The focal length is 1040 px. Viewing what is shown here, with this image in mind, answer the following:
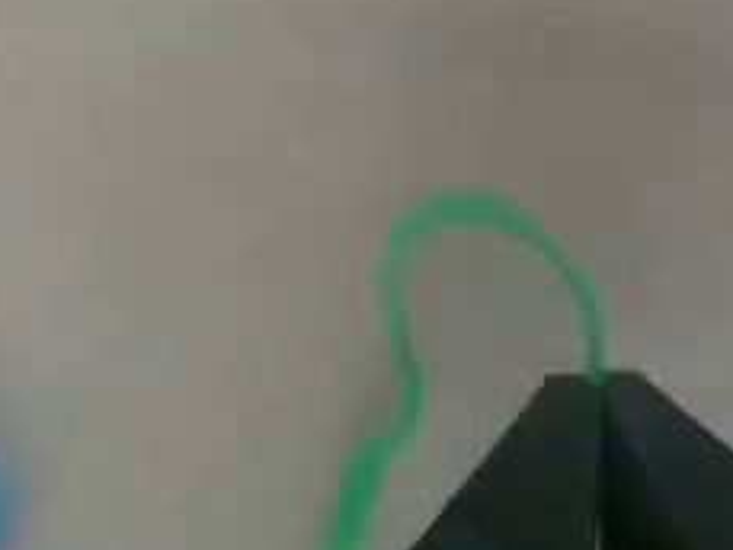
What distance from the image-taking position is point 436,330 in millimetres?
122

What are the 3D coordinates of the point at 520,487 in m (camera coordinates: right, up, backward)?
(0.011, -0.015, -0.072)

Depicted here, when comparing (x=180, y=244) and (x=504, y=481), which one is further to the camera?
(x=180, y=244)

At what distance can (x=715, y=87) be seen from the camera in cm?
10.9

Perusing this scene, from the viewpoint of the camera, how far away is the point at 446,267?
0.120 meters

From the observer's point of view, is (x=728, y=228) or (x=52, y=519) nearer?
(x=728, y=228)

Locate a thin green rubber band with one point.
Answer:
(468, 212)

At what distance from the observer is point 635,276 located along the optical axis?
0.384 ft

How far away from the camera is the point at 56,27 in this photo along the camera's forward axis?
117 mm

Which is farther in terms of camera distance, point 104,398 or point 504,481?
point 104,398

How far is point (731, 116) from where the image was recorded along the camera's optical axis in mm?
110

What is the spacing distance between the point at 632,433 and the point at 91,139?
0.069 metres

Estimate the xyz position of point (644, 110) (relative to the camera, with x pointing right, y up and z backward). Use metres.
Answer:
(0.031, 0.018, -0.111)

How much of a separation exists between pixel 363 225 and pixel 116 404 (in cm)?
3.8

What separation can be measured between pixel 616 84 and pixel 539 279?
24 mm

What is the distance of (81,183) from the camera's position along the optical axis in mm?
122

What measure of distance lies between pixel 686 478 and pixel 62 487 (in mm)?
86

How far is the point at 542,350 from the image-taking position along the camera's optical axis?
12.2cm
